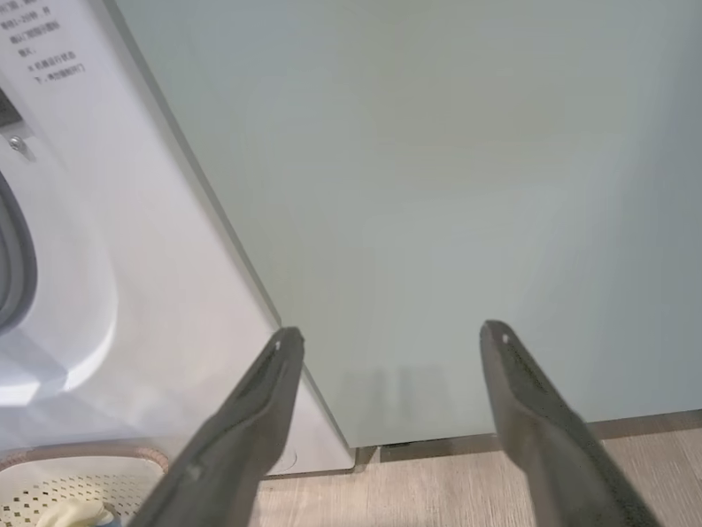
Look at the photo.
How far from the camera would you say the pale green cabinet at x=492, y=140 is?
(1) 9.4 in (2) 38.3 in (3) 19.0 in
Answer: (1)
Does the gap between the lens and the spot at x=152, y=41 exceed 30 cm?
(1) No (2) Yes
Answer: (1)
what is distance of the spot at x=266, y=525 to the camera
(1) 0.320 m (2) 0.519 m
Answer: (2)
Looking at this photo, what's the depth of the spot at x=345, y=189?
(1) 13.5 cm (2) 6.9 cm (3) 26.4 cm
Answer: (3)
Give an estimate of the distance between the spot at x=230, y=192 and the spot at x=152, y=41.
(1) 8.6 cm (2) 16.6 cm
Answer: (1)
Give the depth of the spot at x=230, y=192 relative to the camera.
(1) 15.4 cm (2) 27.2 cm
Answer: (2)
